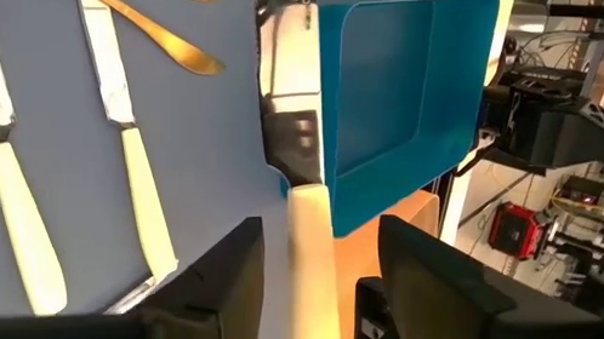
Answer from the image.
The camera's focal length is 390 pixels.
Depth-wise, of the spot at (491,125) and the yellow-handled knife seen at (296,162), the nearer is the yellow-handled knife seen at (296,162).
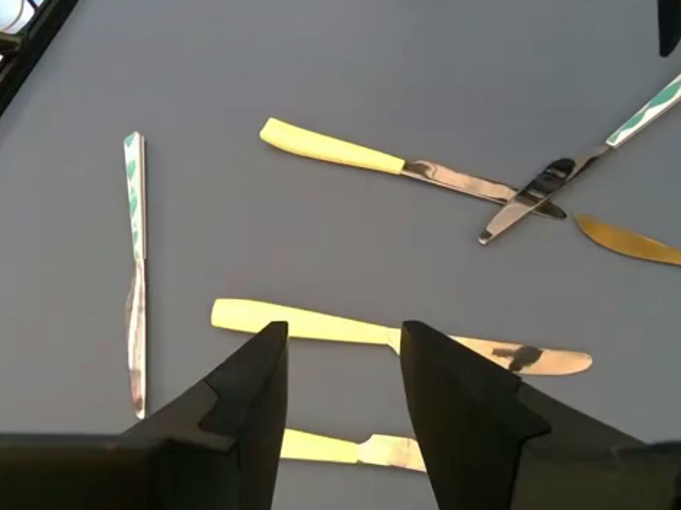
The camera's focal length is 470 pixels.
Depth-wise, of the spot at (600,231) and the spot at (168,128), the nearer is the spot at (600,231).
